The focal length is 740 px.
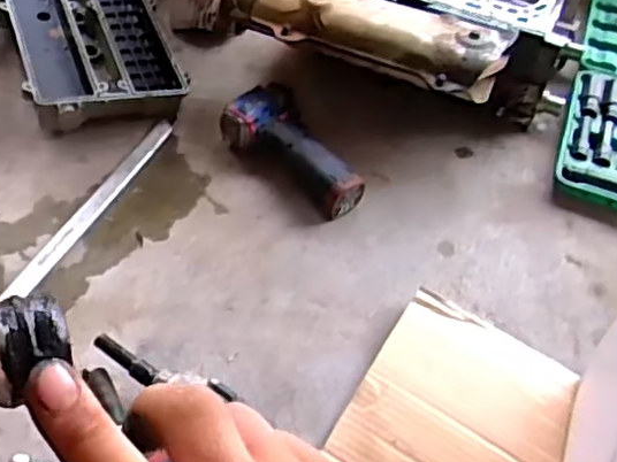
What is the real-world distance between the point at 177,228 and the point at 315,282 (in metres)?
0.175

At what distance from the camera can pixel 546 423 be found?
2.485 feet

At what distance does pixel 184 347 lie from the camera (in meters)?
0.772

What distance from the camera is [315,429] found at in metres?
0.733

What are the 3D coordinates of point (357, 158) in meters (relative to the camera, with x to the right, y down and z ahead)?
(0.062, -0.096, 0.961)

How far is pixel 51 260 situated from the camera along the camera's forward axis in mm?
811

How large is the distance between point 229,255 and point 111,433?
0.622 meters

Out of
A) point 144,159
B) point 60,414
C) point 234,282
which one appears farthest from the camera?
point 144,159

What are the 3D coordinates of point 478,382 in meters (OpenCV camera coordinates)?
(0.170, 0.152, 0.774)

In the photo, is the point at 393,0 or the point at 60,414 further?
the point at 393,0

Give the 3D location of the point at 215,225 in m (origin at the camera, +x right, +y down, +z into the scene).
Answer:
(-0.110, -0.006, 0.864)

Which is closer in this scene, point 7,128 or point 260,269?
point 260,269

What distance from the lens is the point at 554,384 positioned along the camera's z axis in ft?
2.555

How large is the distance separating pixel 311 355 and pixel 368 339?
2.47 inches

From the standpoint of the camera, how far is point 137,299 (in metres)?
0.797

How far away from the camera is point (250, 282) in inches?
32.37

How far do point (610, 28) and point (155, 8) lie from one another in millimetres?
676

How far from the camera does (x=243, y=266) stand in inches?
32.77

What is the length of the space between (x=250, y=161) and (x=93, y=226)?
0.693 ft

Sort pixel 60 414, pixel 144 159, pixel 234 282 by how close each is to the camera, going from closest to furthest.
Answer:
pixel 60 414, pixel 234 282, pixel 144 159

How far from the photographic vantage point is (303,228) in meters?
0.874

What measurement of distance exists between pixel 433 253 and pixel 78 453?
68.3 cm

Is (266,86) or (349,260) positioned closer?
(349,260)
